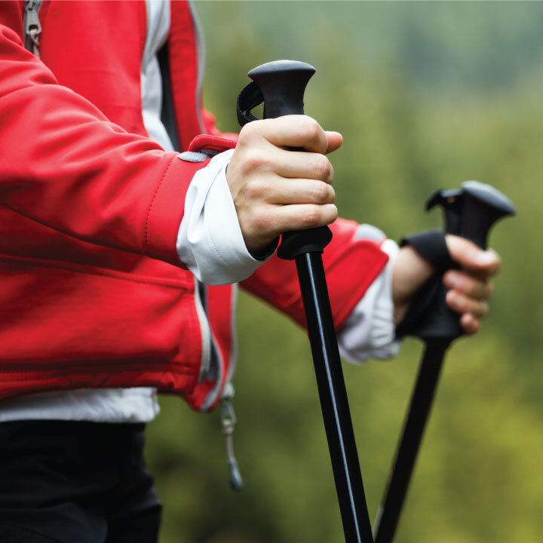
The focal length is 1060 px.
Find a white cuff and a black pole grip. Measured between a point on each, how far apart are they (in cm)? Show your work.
White cuff: at (214, 229), depth ≈ 67.6 cm
Black pole grip: at (280, 104), depth ≈ 70.0 cm
Gap across the image ≈ 9.4 cm
Depth gap = 70.0 − 67.6 = 2.4 cm
Total distance = √(gap across the image² + depth gap²) = √(9.4² + 2.4²) = 9.7 cm
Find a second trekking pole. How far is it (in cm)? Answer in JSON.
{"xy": [435, 326], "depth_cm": 96.4}
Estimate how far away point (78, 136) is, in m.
0.689
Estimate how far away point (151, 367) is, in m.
0.814
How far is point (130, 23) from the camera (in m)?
0.820
